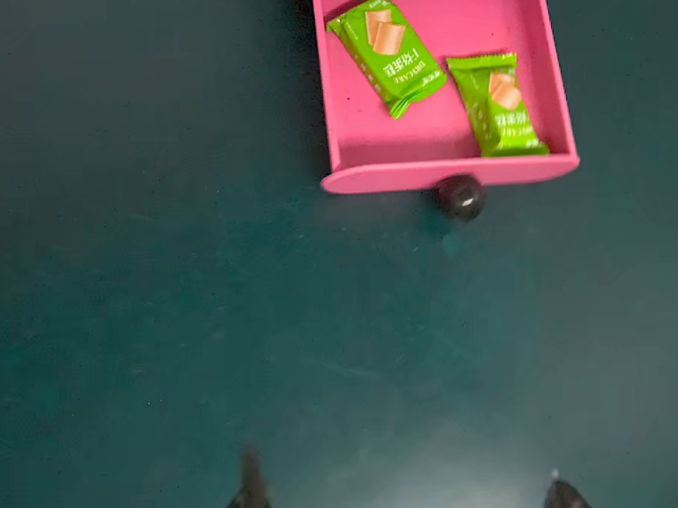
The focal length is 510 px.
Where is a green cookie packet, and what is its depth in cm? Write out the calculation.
Position in the image: (391, 55)
Endpoints: (353, 5), (420, 99)
Size in pixels = sqrt((420 - 353)**2 + (99 - 5)**2) = 115 px
Actual size ~ 7.2 cm
Distance from the camera = focal length * actual size / size in pixels = 510 * 7.2 / 115 = 31.9 cm
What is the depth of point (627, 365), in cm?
35.7
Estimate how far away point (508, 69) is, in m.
0.350
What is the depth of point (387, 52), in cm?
32.7
